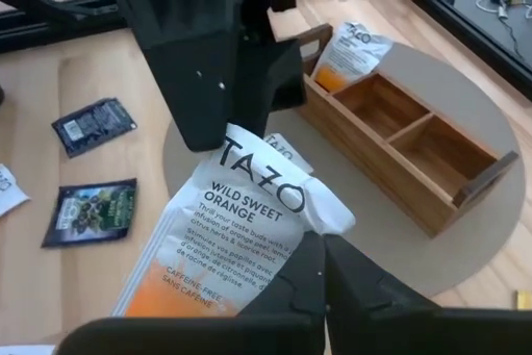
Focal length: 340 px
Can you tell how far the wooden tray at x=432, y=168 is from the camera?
approx. 33.3 cm
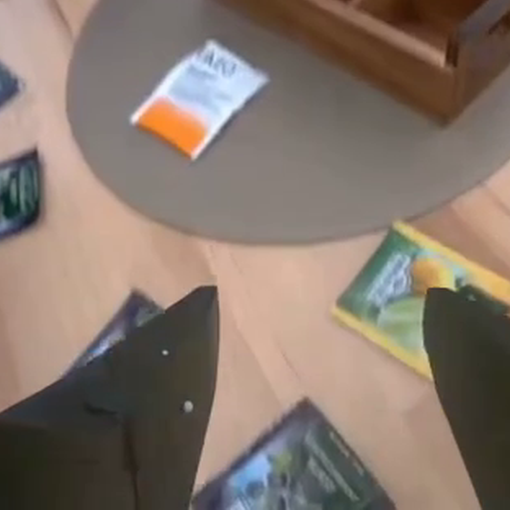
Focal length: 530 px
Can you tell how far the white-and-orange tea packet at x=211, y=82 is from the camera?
approx. 38.1 cm
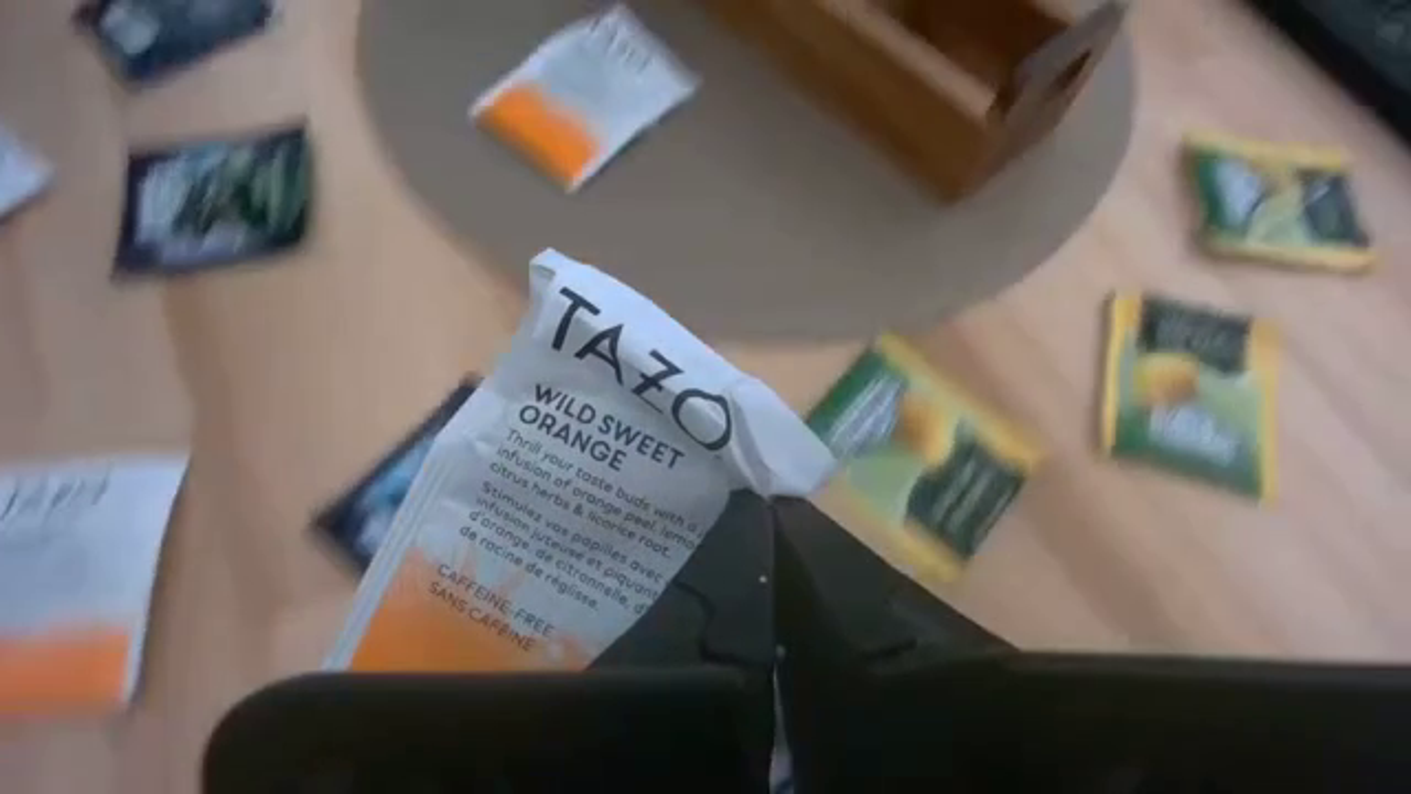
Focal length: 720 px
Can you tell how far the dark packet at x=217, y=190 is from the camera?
approx. 29.8 cm
